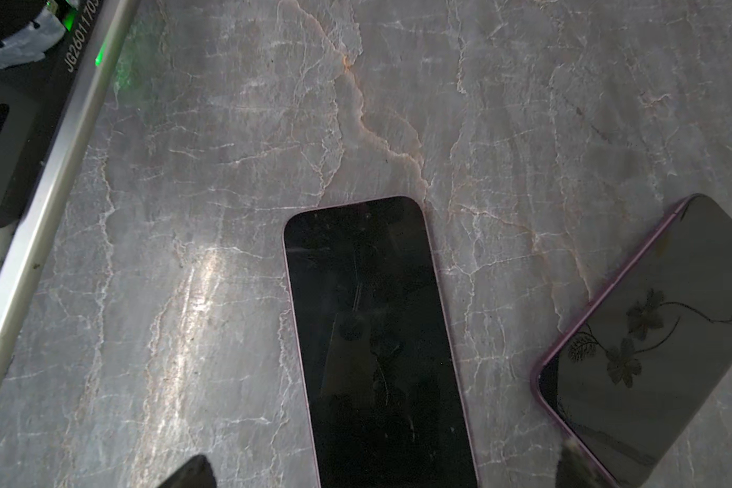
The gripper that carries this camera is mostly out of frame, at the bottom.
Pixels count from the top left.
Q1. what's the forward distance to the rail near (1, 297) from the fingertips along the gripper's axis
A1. 0.078 metres

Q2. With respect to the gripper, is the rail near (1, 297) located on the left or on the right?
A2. left

